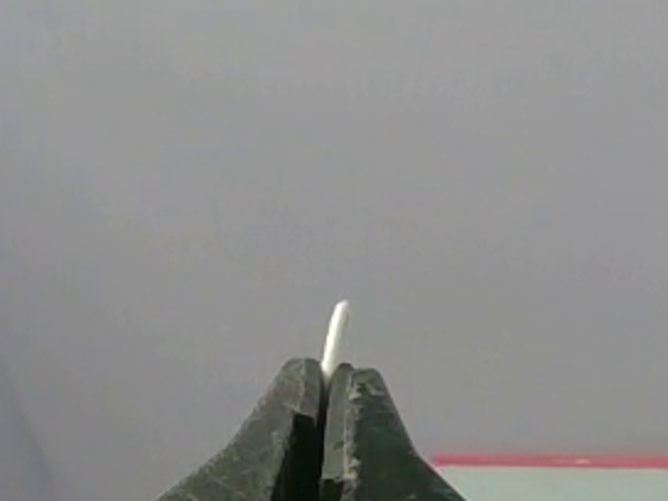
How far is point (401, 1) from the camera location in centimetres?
68.8

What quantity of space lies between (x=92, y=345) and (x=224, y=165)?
0.843ft

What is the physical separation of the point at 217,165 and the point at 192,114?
4.3 centimetres

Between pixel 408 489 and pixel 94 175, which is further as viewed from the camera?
pixel 94 175

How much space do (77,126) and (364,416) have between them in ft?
2.57

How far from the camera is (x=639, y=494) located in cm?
74.7

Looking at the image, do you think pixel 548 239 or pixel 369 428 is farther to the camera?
pixel 548 239

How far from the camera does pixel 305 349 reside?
856 mm

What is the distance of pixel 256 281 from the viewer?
2.782ft

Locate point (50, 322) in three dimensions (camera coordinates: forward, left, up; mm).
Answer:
(986, 259, -66)

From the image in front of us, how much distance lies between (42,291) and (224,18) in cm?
34.8

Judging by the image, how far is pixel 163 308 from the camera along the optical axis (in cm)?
91.0

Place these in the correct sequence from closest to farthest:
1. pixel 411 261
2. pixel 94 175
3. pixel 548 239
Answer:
pixel 548 239 → pixel 411 261 → pixel 94 175

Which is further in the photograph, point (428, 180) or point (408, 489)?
point (428, 180)

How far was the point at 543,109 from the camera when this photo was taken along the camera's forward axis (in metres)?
0.68

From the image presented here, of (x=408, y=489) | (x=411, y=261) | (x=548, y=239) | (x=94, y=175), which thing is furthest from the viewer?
(x=94, y=175)

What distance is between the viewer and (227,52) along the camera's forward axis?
30.14 inches

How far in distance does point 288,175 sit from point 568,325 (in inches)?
9.05

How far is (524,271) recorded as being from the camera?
0.73m

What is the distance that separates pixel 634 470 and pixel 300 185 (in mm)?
318

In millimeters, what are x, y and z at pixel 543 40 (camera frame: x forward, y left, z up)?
(655, -130, 130)

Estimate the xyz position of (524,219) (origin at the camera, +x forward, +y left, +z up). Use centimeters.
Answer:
(71.7, -12.9, 2.1)

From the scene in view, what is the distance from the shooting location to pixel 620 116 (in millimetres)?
654
